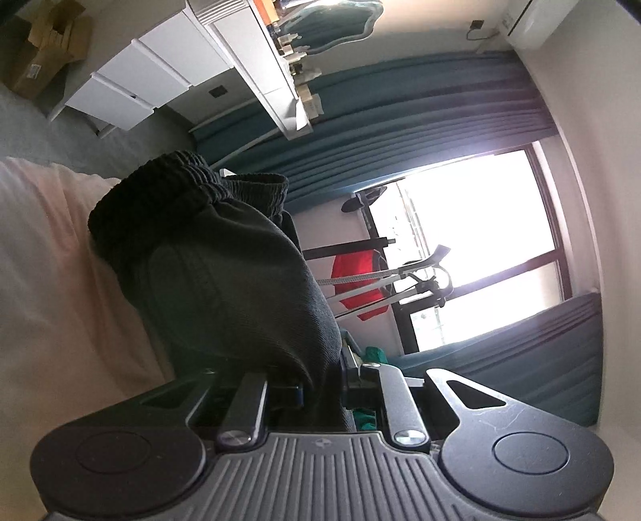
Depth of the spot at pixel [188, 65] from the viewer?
about 0.75 m
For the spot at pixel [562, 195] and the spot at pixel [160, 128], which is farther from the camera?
the spot at pixel [562, 195]
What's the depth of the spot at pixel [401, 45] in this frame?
about 1.51 m
